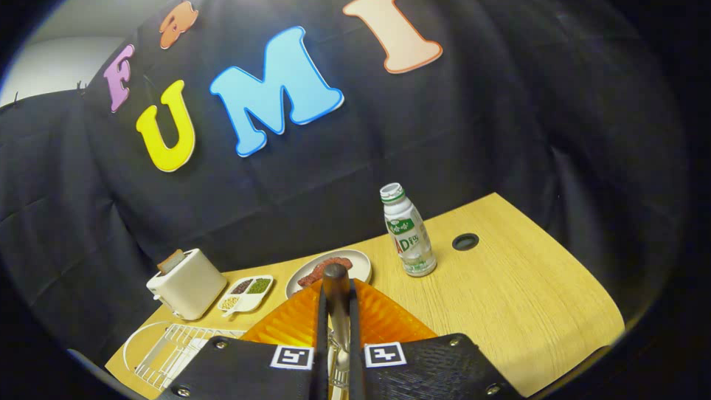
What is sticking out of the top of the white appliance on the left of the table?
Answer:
A brown slice that looks like toast is in the top of it.
What's the distance to the white drink bottle @ 408,231 from the camera position? Tell me briefly.
Answer:
Its depth is about 357 mm.
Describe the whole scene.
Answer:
A light wooden table holds a white toaster, a white wire rack, a divided dish of small foods, a plate of reddish-brown food and a white and green bottle. Behind it hangs a black curtain decorated with large colourful letters. A gripper with orange ribbed parts and black-and-white markers is in the foreground.
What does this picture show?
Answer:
A gripper reaches toward a wooden table set with a toaster, dishes of food and a bottle, in front of a black curtain with colourful letters.
